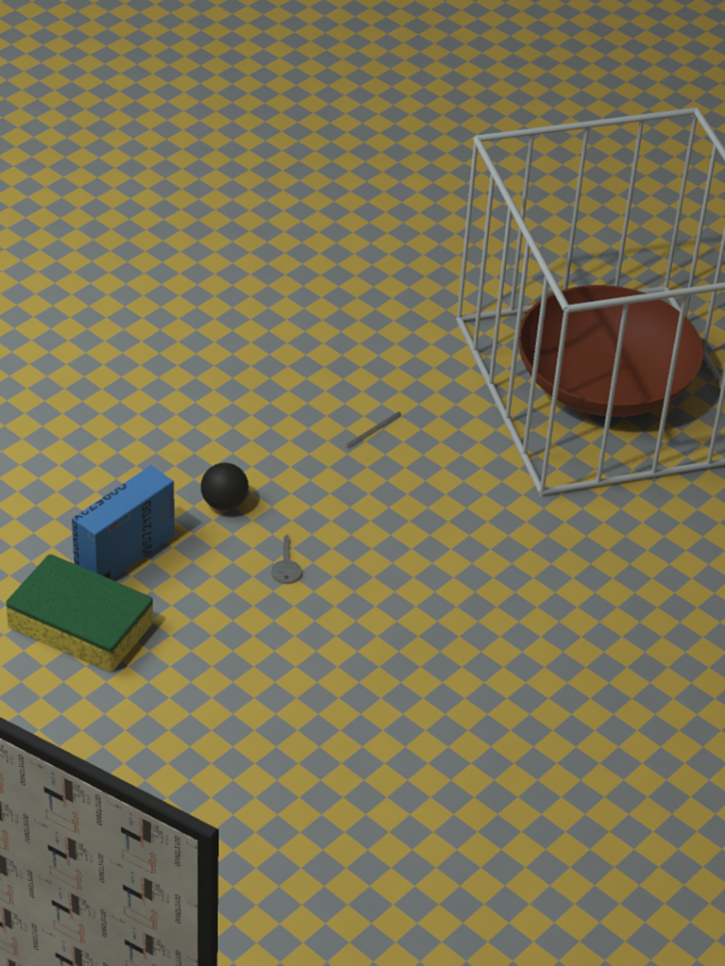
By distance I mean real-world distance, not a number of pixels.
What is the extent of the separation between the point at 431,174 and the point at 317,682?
72.0 centimetres

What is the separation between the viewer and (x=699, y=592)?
2.085 meters

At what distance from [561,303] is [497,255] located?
405mm

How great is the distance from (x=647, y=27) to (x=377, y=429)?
2.505ft

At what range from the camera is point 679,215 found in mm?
2318

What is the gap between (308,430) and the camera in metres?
2.213

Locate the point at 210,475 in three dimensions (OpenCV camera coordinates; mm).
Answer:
(-133, -6, 2107)

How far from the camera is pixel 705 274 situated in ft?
7.902

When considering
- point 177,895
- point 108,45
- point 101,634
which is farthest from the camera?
point 108,45

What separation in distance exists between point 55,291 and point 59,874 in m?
0.993

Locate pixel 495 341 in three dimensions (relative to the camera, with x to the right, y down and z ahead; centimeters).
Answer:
(12.3, -13.0, 222.6)

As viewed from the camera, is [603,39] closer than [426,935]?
No

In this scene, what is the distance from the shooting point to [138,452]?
85.85 inches

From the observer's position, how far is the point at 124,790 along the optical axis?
4.464 feet

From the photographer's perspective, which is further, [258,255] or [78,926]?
[258,255]

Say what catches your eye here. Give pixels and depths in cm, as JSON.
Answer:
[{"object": "key", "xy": [286, 567], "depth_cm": 207.9}]

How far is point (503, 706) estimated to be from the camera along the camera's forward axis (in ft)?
6.495

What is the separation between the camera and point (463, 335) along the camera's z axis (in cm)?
231.5
